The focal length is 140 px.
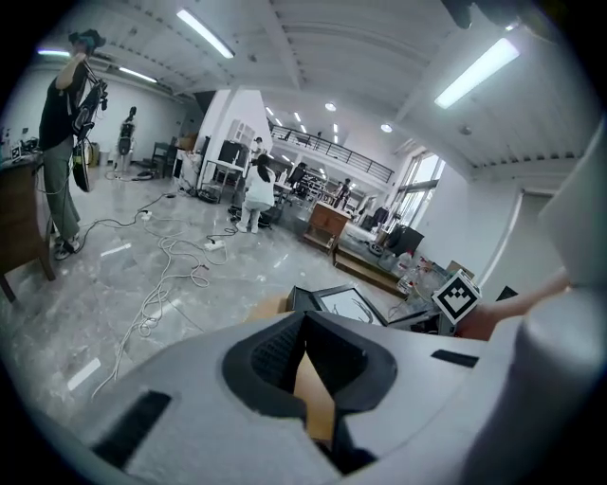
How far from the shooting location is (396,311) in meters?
1.67

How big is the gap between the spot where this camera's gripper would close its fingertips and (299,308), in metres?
0.42

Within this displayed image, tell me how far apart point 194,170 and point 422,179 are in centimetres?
730.4

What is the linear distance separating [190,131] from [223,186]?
3793 millimetres

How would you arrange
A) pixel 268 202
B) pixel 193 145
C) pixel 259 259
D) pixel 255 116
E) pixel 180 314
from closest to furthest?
pixel 180 314
pixel 259 259
pixel 268 202
pixel 193 145
pixel 255 116

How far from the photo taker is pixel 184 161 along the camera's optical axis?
7.774 ft

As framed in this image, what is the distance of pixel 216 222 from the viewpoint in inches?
74.76

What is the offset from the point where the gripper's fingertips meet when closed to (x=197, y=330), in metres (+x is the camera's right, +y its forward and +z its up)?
(-0.615, 0.511, -0.463)

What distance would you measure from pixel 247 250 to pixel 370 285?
1.91m

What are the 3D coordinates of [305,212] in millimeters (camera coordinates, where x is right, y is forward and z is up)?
(41, 3730, 728)

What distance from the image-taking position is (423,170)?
4358 millimetres

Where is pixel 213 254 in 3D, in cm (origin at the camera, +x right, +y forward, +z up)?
(-89.8, 127.6, -14.3)

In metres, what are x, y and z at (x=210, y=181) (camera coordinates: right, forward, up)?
(-2.334, 3.017, 1.459)

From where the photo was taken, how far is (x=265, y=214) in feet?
8.67

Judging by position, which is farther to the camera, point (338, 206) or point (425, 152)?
point (425, 152)

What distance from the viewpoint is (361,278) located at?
7.123ft

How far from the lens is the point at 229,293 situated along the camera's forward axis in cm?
97.4

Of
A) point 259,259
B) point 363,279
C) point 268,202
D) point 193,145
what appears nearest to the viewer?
point 259,259

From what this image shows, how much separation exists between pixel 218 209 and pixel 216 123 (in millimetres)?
2206

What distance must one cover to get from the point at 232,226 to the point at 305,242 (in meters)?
1.30

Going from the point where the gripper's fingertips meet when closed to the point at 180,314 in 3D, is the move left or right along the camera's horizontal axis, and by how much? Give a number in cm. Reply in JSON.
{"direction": "left", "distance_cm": 75.4}

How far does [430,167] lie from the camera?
12.949 feet

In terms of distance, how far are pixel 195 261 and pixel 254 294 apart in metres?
0.60

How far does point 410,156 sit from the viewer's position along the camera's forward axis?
5.18 meters

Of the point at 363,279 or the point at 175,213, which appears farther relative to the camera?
the point at 363,279

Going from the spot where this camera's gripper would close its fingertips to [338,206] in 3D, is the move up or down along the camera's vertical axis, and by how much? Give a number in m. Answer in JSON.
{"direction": "up", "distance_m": 0.666}

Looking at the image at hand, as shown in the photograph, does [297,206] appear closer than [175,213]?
No
